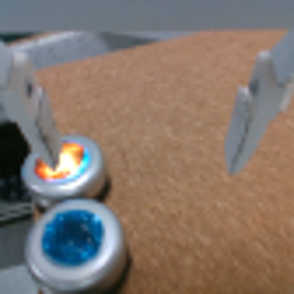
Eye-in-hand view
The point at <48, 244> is 0.04 metres above the table.
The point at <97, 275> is 0.04 metres above the table.
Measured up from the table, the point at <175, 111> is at 0.00 metres.
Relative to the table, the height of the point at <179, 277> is 0.00 metres.
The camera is 0.26 metres above the table.
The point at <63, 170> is 0.04 metres above the table.
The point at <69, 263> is 0.04 metres above the table.
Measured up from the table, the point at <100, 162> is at 0.03 metres.
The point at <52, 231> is 0.04 metres above the table.
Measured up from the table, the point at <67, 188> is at 0.04 metres.
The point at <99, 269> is 0.04 metres above the table.
